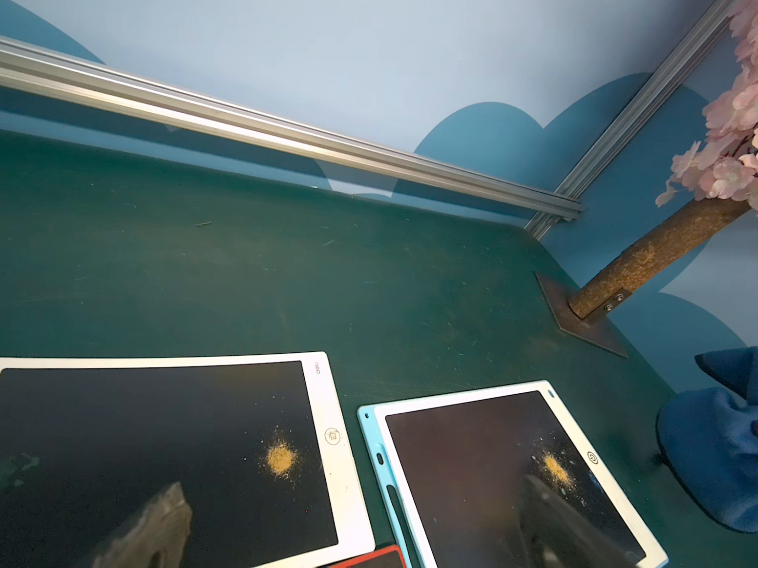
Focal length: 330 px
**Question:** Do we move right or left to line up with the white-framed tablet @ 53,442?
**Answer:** left

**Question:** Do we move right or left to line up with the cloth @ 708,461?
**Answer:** right

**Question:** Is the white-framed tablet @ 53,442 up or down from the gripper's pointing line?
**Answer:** down

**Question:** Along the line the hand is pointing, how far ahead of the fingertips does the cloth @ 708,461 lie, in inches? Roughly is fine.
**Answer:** approximately 6 inches

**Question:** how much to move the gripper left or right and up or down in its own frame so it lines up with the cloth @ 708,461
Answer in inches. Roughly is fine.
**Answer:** right: 14 inches and down: 7 inches

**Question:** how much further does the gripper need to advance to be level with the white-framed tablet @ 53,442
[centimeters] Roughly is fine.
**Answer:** approximately 8 centimeters

